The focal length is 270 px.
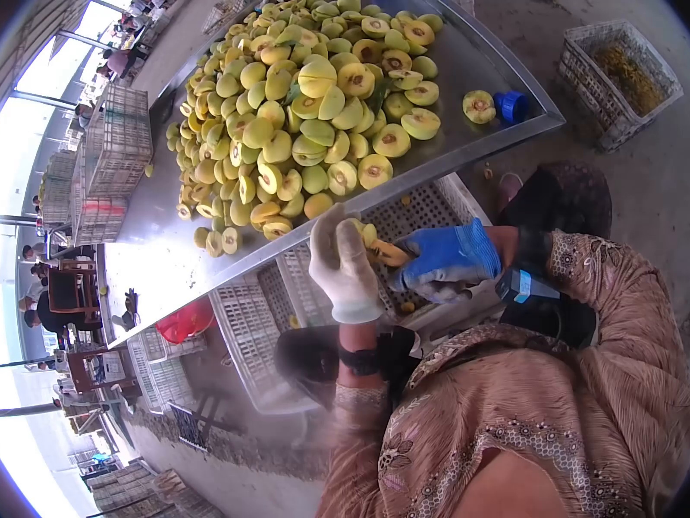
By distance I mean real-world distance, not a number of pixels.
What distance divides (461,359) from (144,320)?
1101 mm

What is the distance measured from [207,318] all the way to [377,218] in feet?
2.550

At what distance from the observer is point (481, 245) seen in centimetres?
23.5

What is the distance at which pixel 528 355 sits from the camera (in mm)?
221

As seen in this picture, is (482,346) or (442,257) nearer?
(442,257)

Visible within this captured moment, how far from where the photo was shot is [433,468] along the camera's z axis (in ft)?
0.573

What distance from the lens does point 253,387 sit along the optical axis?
0.749 m

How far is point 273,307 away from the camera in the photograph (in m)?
1.013

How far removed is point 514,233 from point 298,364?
404 millimetres

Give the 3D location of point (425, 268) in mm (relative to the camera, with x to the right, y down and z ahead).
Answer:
(80, 9, 257)

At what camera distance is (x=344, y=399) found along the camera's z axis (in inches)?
12.54

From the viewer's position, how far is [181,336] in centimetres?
90.4

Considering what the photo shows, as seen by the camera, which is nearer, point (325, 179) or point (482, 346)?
point (482, 346)

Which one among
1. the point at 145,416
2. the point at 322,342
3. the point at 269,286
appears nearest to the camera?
the point at 322,342

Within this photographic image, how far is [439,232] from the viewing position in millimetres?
265

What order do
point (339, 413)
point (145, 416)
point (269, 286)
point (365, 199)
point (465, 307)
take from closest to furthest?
point (339, 413) < point (365, 199) < point (465, 307) < point (269, 286) < point (145, 416)

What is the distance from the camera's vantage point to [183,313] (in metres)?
0.854

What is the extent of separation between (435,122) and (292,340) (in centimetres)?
45.1

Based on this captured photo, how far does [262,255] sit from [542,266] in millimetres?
452

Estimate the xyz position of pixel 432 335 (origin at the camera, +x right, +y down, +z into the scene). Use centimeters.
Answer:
(27.0, 23.7, 76.3)

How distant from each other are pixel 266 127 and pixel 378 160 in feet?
0.653

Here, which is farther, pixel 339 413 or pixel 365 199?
pixel 365 199

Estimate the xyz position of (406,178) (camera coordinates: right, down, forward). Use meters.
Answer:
(0.092, -0.120, 0.379)
